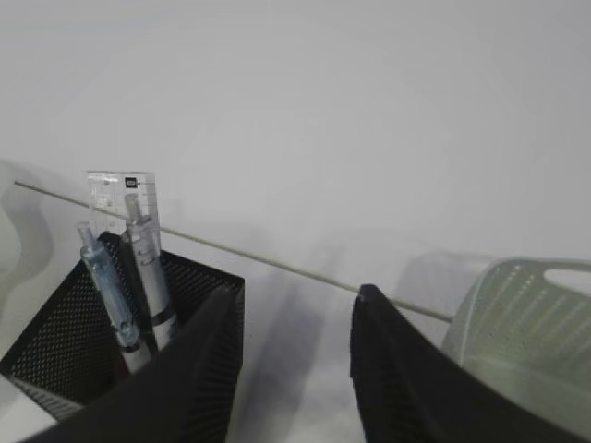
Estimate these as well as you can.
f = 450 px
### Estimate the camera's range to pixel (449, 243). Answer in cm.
Somewhere near 36.4 cm.

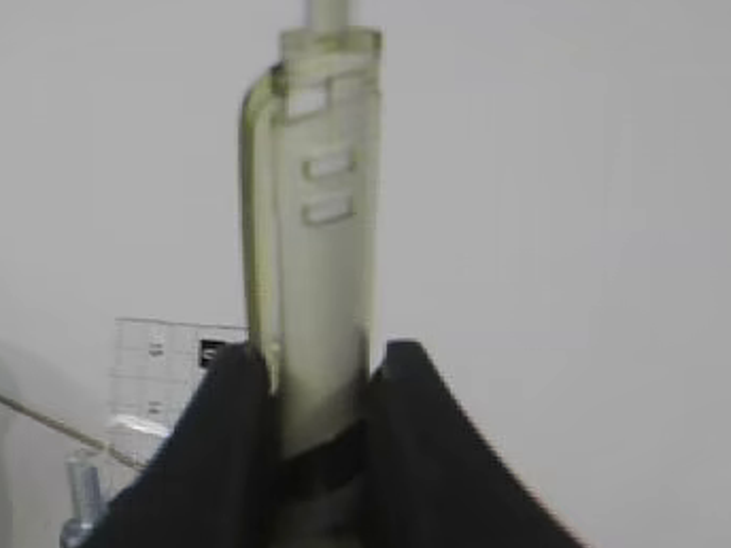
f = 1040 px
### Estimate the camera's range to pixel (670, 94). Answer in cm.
Somewhere near 53.4 cm.

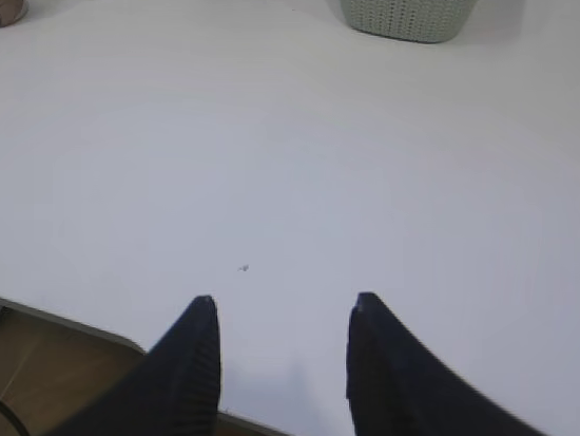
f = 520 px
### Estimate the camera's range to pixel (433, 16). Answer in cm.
Somewhere near 49.7 cm.

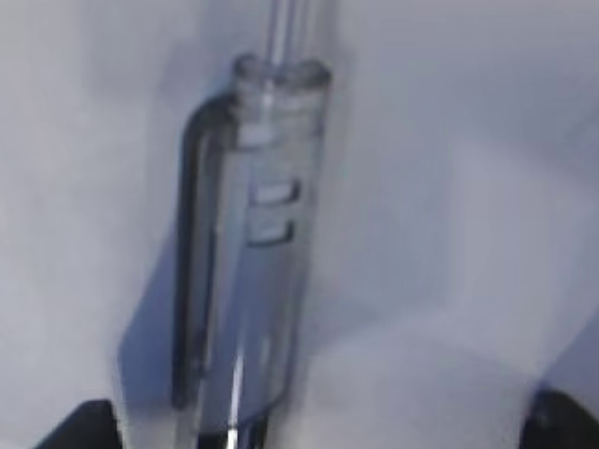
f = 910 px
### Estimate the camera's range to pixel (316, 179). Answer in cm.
Somewhere near 10.4 cm.

